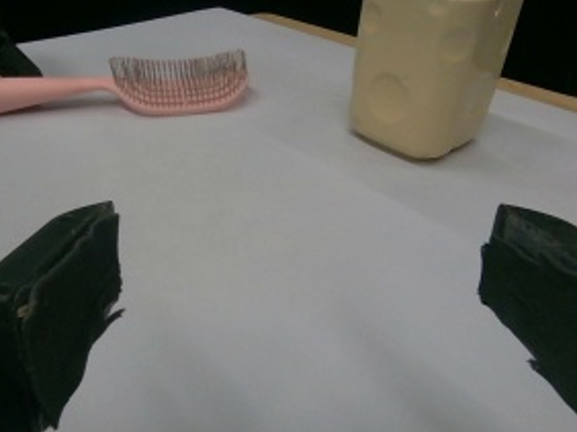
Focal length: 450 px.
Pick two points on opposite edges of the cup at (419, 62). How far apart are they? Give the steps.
True span: about 9.5 cm
Endpoints: (356, 53), (498, 75)
Span in the image = sqrt((498 - 356)^2 + (75 - 53)^2) = 144 px
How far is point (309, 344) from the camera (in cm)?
19.1
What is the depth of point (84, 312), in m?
0.077
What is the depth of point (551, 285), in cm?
7.6
